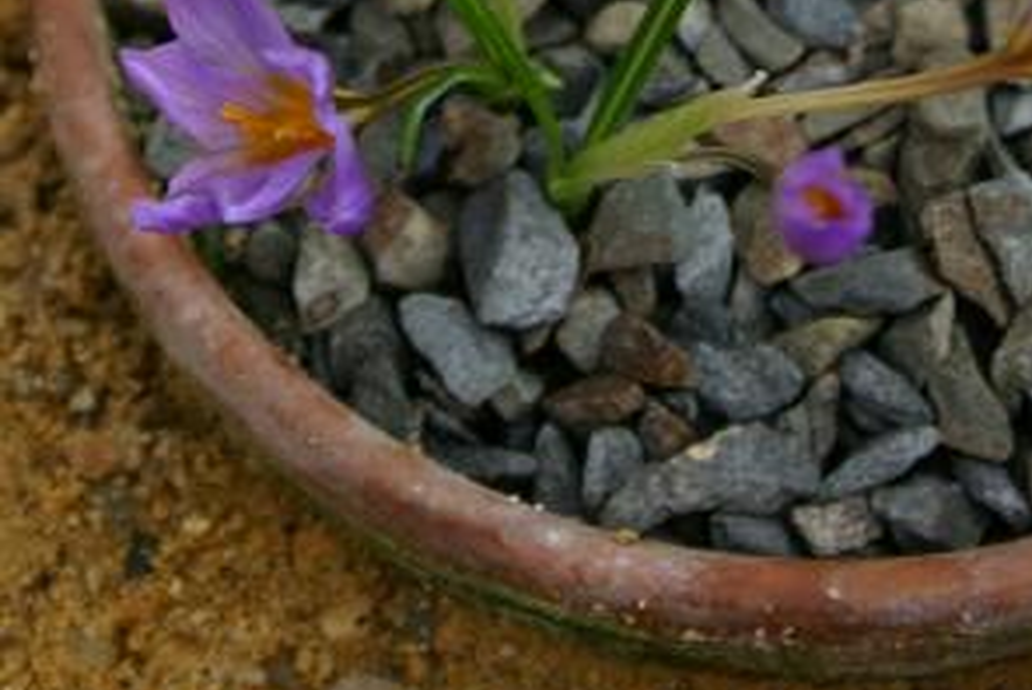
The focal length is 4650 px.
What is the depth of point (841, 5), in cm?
55.7
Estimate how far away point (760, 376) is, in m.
0.54
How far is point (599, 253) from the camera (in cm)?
54.0
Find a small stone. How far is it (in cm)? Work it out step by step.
Position in the image: (718, 481)
Edges: (603, 509), (813, 457)
Span in the image = √((813 - 603)² + (509 - 457)²) = 216 px
Actual span ≈ 2.5 cm
Depth = focal length · actual span / span in the image = 4650 · 2.5 / 216 = 53.8 cm
